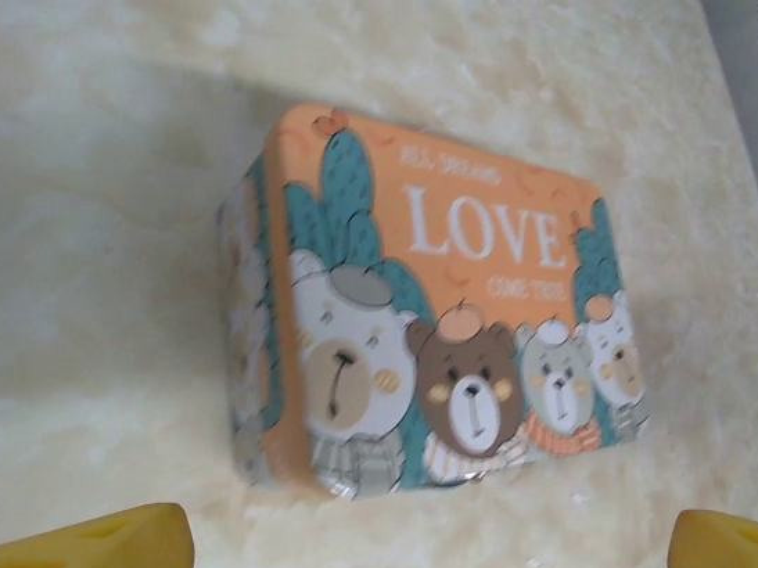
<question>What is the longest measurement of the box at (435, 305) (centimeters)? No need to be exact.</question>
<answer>18</answer>
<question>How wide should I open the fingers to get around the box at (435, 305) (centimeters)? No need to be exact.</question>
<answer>13</answer>
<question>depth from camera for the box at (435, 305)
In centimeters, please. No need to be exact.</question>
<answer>19</answer>
